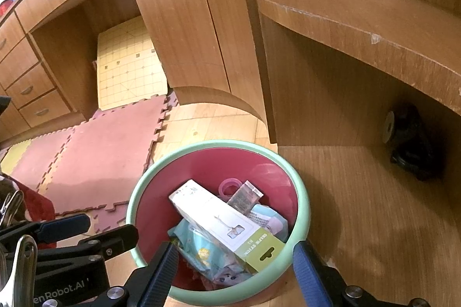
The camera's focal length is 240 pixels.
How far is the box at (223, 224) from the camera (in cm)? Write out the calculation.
Physical span ≈ 5.7 cm
Endpoints: (214, 238), (235, 209)
Span in the image = √((235 - 214)² + (238 - 209)²) = 36 px
Depth = focal length × physical span / span in the image = 240 × 5.7 / 36 = 38.0 cm
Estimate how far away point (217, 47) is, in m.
0.572
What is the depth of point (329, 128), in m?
0.448
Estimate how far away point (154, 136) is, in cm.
81.9
